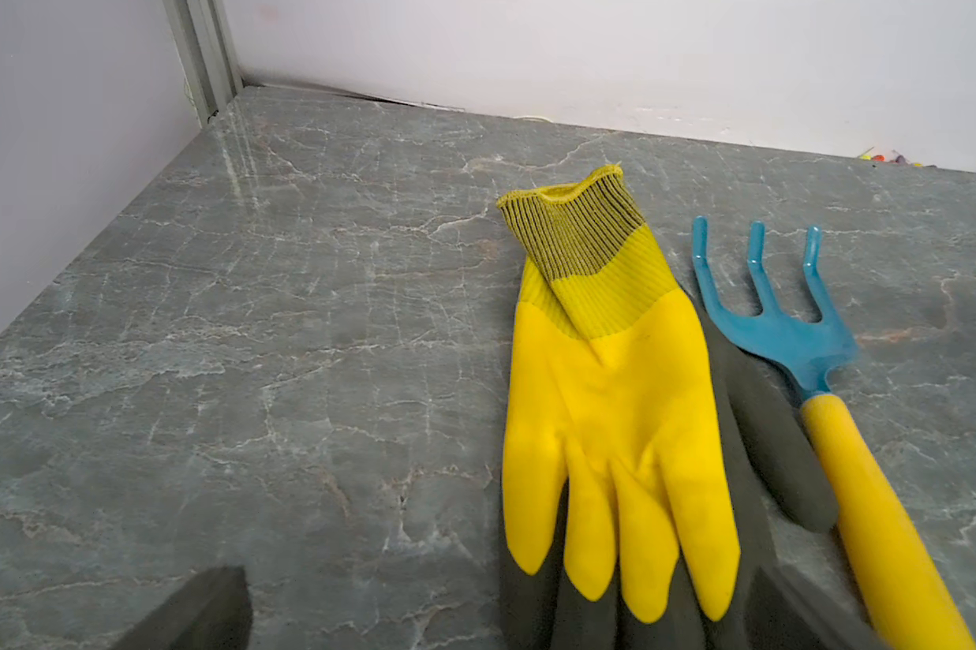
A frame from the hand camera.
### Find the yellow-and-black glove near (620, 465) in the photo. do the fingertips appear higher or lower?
lower

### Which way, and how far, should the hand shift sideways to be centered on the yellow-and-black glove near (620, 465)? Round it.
0.05m to the right

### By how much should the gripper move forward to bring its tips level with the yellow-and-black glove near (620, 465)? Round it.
0.08m

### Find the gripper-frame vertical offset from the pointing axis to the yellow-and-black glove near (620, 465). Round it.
0.05m down

